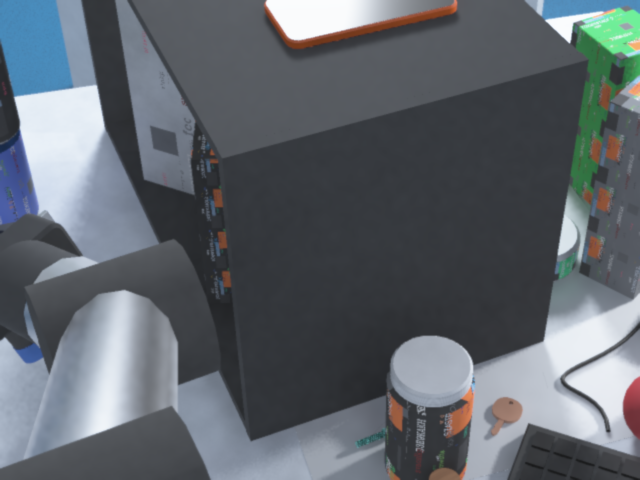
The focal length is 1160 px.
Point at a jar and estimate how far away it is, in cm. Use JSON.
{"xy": [428, 408], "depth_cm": 88.4}
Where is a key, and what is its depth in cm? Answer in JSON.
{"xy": [505, 412], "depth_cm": 101.9}
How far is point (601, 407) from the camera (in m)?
1.02
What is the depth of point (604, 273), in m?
1.13
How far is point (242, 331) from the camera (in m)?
0.91
